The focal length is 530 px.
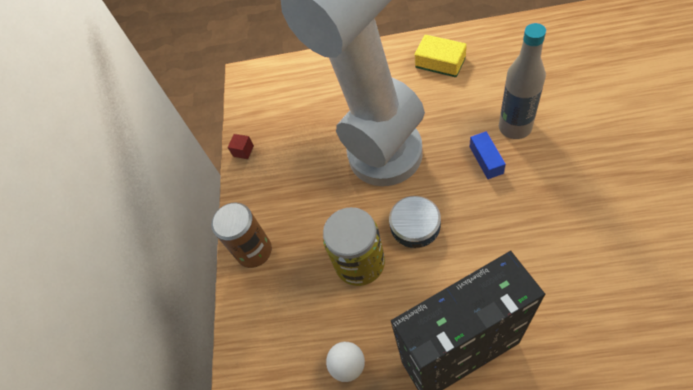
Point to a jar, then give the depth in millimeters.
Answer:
(354, 246), 761 millimeters

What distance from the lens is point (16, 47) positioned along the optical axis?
2.448 ft

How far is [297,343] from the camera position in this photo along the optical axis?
0.830 meters

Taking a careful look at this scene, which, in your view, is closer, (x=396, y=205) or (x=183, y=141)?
(x=396, y=205)

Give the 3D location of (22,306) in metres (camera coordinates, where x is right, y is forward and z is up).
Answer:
(-0.421, 0.681, -0.145)

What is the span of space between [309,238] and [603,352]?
48.7 centimetres

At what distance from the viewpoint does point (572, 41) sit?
1.048 metres

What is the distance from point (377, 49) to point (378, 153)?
177 millimetres

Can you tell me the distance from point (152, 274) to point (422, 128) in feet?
1.982

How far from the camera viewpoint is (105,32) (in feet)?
3.295

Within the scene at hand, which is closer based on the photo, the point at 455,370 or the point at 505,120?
the point at 455,370

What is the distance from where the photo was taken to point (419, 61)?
1.054 metres

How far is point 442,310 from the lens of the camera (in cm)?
59.6

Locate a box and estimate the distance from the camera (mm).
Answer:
[486,155], 910 mm

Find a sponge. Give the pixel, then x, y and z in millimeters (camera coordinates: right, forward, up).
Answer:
(440, 56), at (183, 1028, 271)

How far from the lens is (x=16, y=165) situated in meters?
0.710

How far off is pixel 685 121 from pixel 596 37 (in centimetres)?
24.1

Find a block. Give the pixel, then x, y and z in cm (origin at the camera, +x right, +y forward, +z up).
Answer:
[241,146], at (-20.0, 100.1, 9.3)

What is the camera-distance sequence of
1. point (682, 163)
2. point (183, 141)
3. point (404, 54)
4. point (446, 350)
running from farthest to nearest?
1. point (183, 141)
2. point (404, 54)
3. point (682, 163)
4. point (446, 350)

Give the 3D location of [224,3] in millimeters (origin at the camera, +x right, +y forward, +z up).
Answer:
(-536, 2319, 842)

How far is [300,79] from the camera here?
1108 mm
